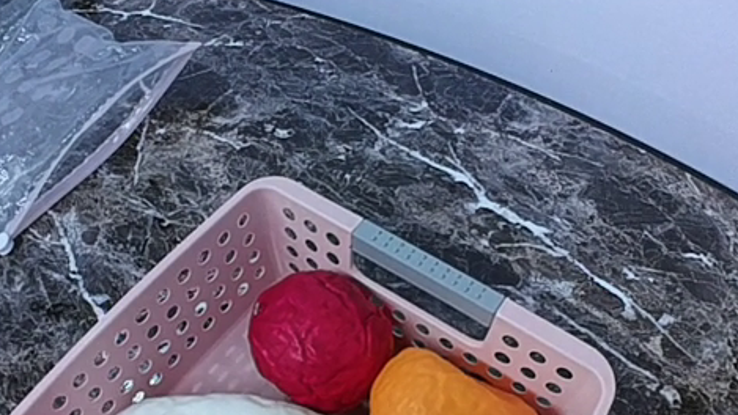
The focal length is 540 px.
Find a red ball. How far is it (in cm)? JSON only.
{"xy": [323, 338], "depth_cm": 24.2}
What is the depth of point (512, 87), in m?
0.48
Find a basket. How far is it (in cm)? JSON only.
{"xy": [175, 334], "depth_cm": 27.1}
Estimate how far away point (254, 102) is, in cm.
44.9
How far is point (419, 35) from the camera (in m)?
0.53
